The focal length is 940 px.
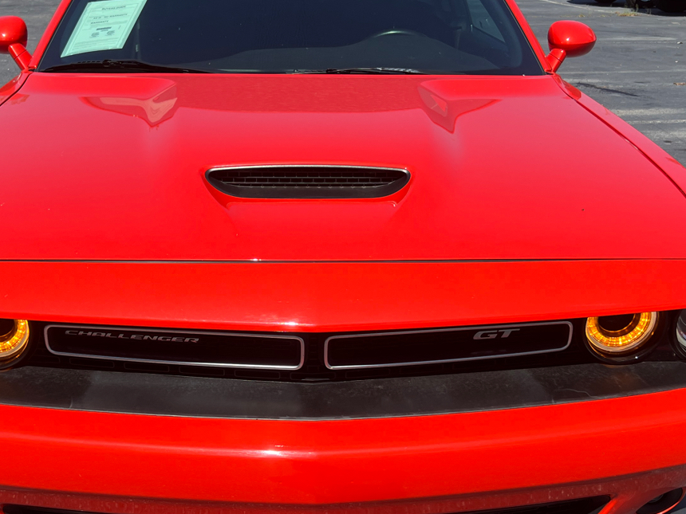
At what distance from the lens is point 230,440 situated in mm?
1611

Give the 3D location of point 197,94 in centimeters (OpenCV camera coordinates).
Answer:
(-40, -45, 261)

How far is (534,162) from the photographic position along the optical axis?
221 centimetres

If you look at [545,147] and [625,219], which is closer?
[625,219]

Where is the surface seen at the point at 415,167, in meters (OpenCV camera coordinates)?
(0.16, -0.19, 2.08)

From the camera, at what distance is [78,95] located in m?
2.67

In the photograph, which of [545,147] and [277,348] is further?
[545,147]

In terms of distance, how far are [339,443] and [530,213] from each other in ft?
2.12

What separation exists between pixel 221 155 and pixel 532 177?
692mm

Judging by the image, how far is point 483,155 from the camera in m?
2.21

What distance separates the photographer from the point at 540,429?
5.56 feet

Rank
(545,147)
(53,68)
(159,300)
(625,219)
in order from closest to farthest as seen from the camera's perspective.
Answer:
(159,300) → (625,219) → (545,147) → (53,68)

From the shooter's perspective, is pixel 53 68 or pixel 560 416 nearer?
pixel 560 416

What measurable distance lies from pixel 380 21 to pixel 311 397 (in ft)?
5.98

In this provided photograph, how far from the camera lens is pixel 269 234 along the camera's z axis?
5.80 feet

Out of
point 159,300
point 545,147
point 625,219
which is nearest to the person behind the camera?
point 159,300

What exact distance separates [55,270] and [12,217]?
0.24 metres

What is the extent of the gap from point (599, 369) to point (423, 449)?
44 centimetres

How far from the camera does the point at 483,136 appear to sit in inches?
92.7

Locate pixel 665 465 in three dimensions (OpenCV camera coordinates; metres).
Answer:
(0.62, 0.40, 1.80)

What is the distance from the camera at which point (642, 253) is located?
1840 millimetres

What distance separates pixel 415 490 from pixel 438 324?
30 cm

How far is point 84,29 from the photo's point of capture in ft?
10.2
